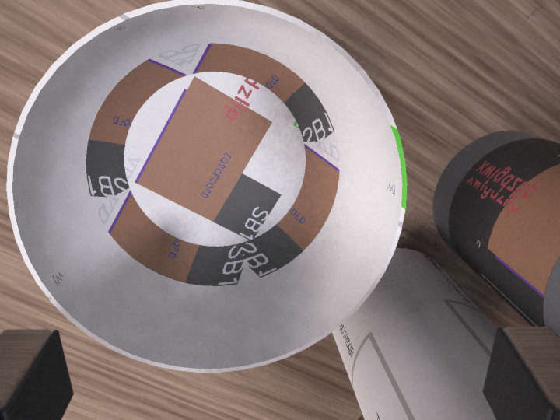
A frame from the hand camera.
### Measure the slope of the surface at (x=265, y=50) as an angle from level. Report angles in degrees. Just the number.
62

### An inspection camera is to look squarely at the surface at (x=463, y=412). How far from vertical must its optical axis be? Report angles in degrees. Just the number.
90

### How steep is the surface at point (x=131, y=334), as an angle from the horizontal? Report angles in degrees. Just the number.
81

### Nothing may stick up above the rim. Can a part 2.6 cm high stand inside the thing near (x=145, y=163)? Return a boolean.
true

